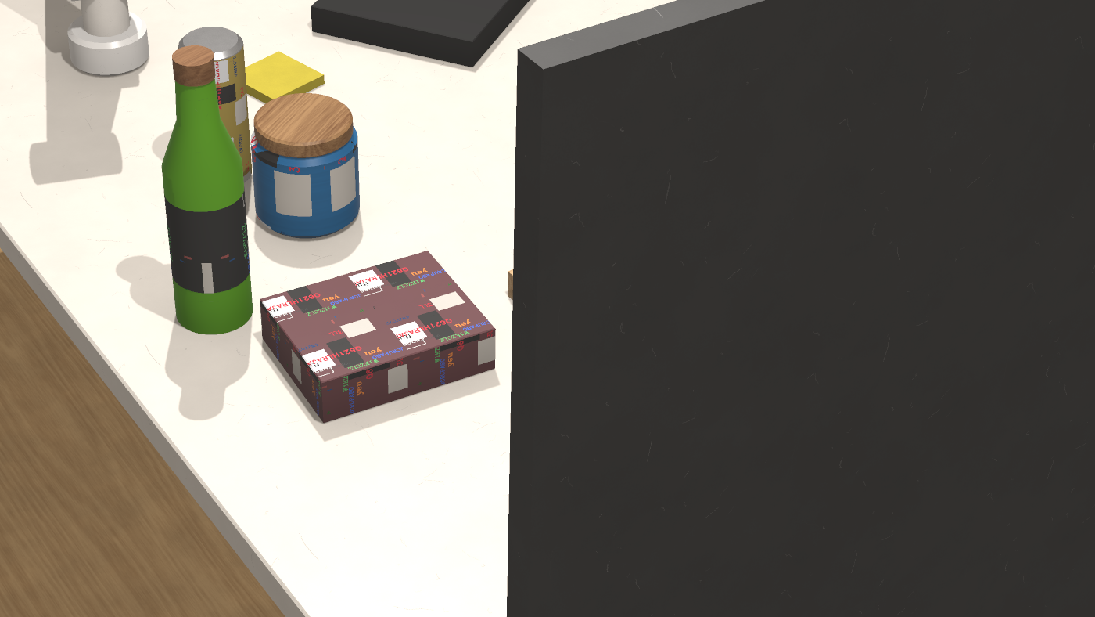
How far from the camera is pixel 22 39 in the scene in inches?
79.46

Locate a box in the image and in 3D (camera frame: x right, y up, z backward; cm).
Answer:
(377, 335), at (-12.7, -2.0, -159.9)

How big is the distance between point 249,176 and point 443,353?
328mm

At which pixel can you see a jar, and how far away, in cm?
(305,165), 171.8 cm

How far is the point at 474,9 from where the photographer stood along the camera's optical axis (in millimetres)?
2030

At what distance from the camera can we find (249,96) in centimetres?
194.6

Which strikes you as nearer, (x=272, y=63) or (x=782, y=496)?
(x=782, y=496)

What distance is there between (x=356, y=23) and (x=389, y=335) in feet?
1.683

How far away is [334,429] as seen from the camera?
157.1 cm

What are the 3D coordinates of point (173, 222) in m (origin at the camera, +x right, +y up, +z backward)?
(-0.282, 0.064, -1.607)

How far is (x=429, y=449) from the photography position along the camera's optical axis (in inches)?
61.27

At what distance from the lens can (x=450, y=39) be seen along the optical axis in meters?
1.988

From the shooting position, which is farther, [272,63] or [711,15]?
[272,63]

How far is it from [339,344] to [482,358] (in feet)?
0.363

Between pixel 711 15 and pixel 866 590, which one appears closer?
pixel 711 15

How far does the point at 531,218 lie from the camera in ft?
3.103

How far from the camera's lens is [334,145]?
67.81 inches

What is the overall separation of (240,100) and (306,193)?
0.109 m

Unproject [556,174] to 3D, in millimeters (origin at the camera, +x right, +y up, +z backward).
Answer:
(4, 58, -932)
